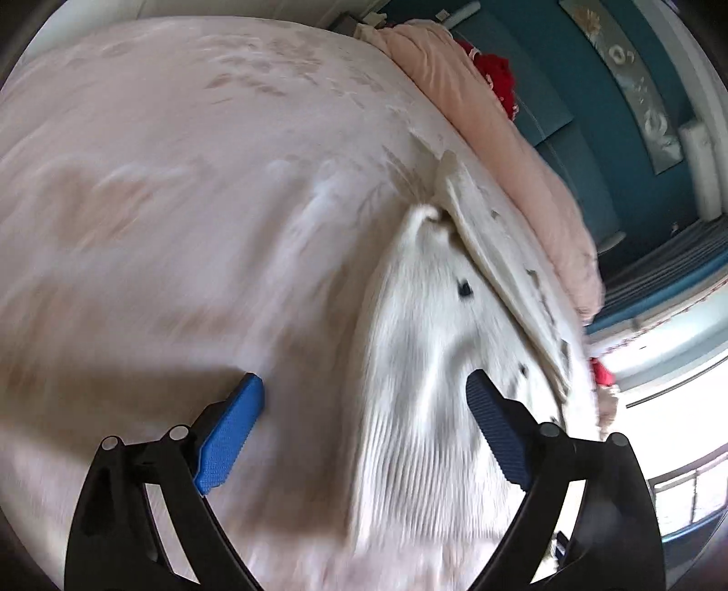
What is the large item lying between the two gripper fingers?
A knitted garment
Measure how much further back the point at (544, 257) is relative to the white knit at (429, 363). Use metres. Just the number.
0.746
I'd like the distance from the camera to the pink bedspread at (183, 206). Use metres. Just the number.
0.125
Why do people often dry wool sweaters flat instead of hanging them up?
Wet wool is heavy, so hanging it can stretch the sweater out of shape.
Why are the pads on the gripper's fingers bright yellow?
The pads on the gripper's fingers are blue, not yellow.
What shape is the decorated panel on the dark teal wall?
A long rectangle
